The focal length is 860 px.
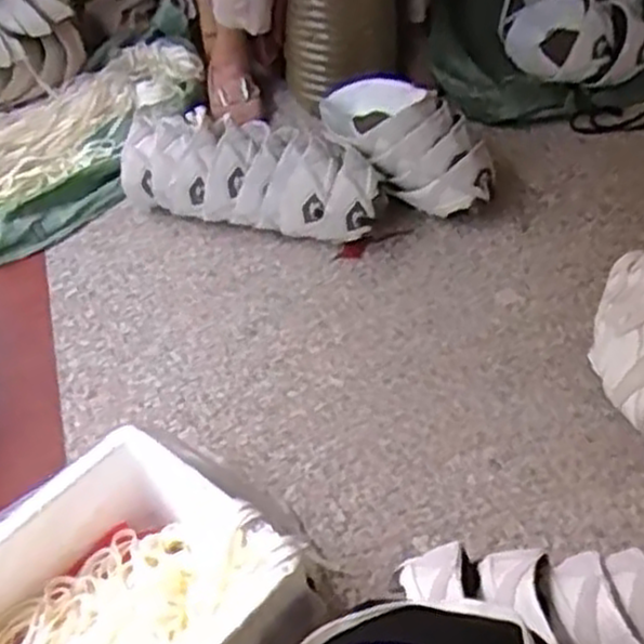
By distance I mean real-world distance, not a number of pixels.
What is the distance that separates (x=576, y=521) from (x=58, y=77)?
116.9 cm

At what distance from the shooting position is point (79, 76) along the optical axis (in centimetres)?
156.0

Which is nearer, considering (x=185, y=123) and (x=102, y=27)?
(x=185, y=123)

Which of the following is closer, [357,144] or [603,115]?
[357,144]

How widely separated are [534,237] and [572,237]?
5.5cm

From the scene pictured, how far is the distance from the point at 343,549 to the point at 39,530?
12.92 inches

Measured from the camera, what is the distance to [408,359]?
45.08 inches

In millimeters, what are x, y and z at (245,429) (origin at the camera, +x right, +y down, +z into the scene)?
(-97, 135, 1077)

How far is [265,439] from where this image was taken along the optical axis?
3.486ft

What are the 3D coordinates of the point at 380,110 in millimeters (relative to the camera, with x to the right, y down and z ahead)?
(90, -324, 1336)

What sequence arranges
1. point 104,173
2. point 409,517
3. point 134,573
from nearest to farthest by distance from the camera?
point 134,573, point 409,517, point 104,173

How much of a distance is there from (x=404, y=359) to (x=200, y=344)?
279 millimetres

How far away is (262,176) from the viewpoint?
1.257 meters

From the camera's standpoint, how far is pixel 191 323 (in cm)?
121.2

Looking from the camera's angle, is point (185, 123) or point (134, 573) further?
point (185, 123)

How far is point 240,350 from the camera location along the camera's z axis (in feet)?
3.850

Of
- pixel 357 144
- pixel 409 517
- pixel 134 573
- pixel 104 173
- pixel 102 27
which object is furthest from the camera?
pixel 102 27

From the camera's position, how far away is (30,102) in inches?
60.58

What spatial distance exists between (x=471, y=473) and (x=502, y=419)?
0.089 meters

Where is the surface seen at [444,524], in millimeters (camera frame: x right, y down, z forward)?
(138, 229, 968)

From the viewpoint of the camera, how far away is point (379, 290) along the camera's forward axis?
1.229 meters

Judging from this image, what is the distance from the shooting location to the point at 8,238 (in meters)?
1.337

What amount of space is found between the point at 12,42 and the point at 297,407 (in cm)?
87.0
